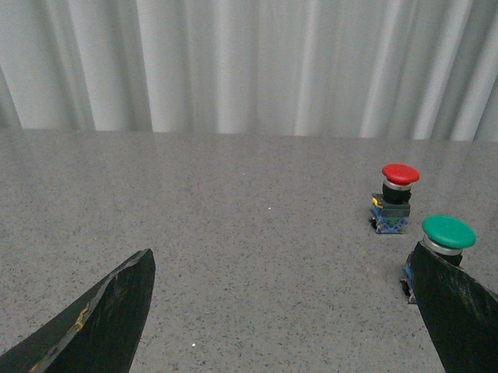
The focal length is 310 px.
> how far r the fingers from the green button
Roughly 20.4 cm.
